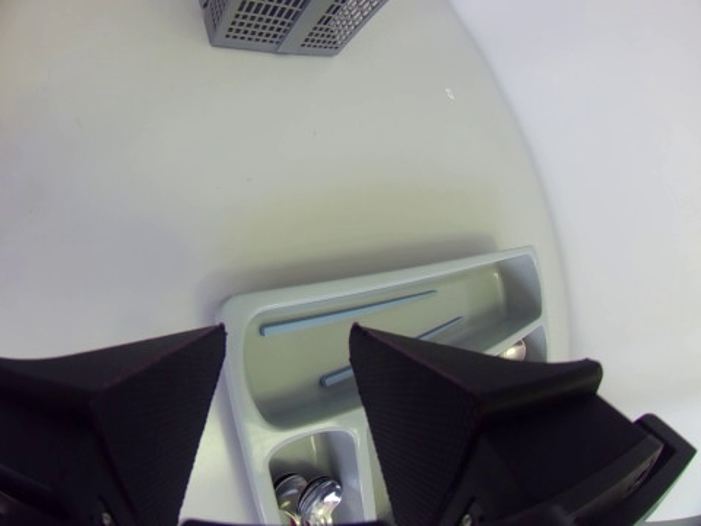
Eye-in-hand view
Q1. Which is nearer to the camera, would you say: pixel (x=279, y=231) or pixel (x=508, y=233)?
A1. Pixel (x=279, y=231).

Q2. Depth to pixel (x=405, y=386), please. Round it.
A2. 7 centimeters.

Q3. Is pixel (x=143, y=105) or pixel (x=541, y=73) the nearer one?
A3. Pixel (x=143, y=105).

Q4. How do pixel (x=292, y=176) and pixel (x=517, y=330) compare, which is closer to the camera?
A4. Pixel (x=292, y=176).

